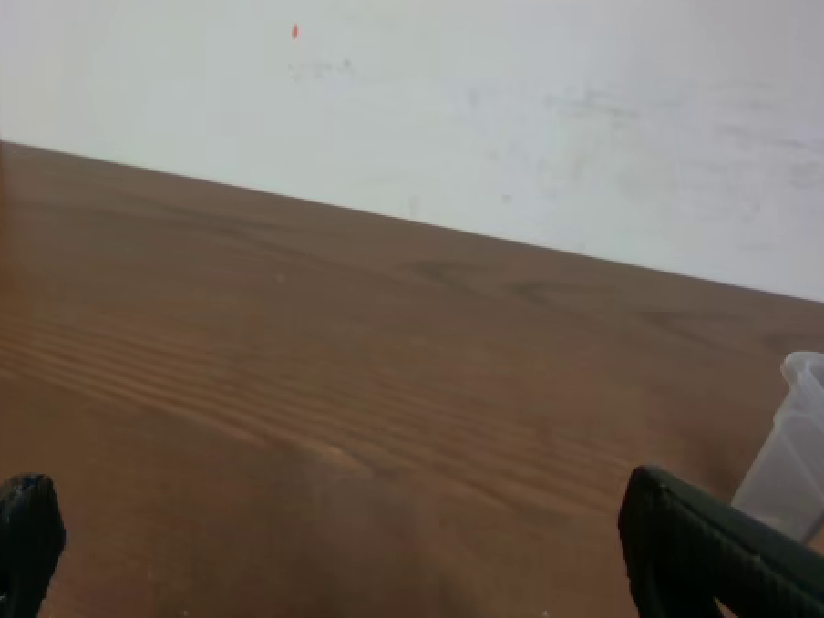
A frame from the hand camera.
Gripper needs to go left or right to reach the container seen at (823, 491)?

right

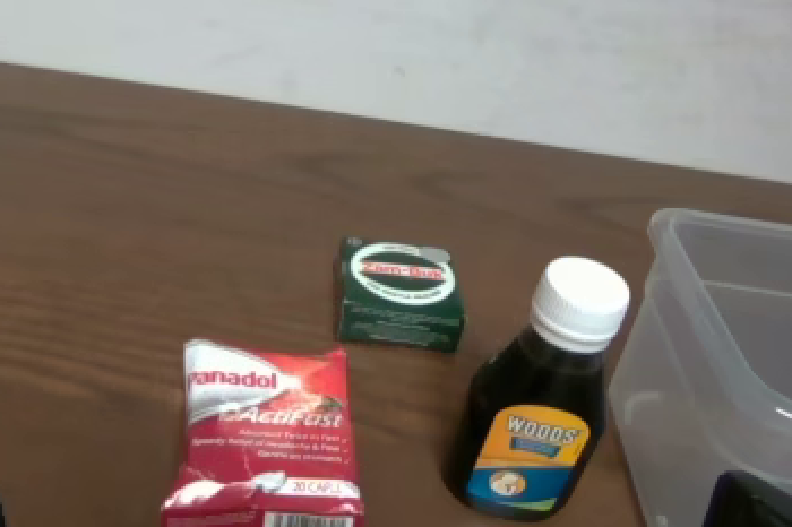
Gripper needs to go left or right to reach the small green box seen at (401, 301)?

right

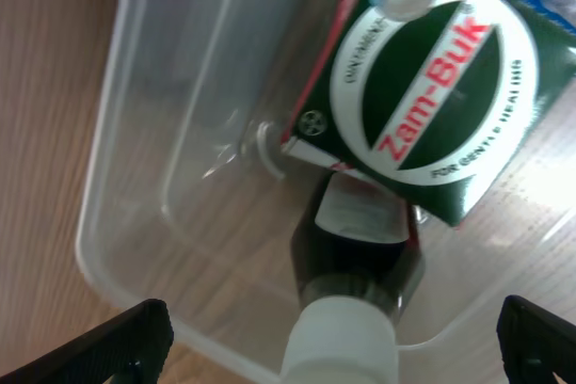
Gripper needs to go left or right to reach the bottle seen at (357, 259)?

right

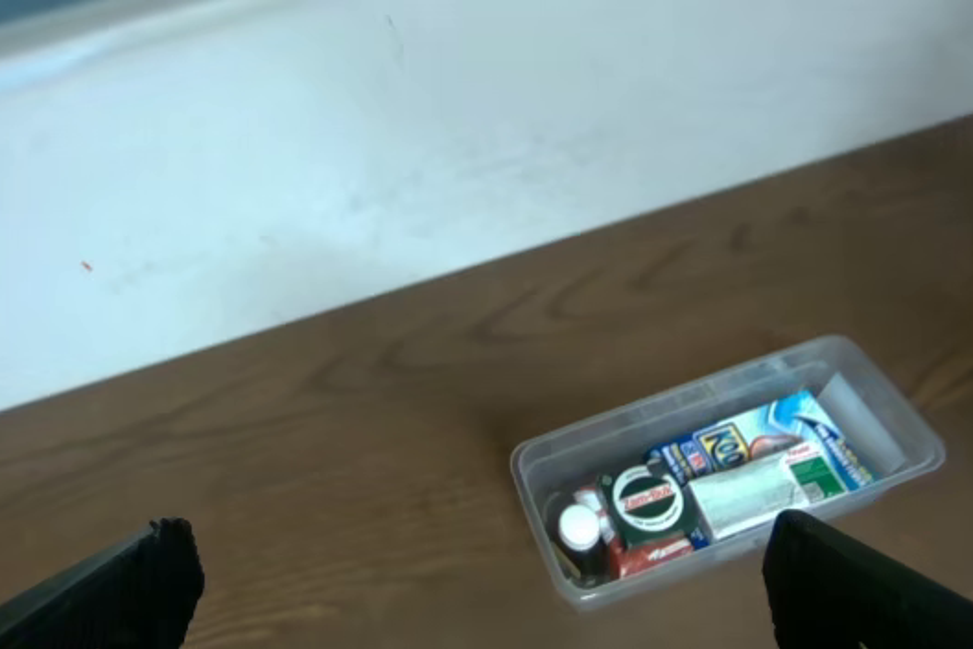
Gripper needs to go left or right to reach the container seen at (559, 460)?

right

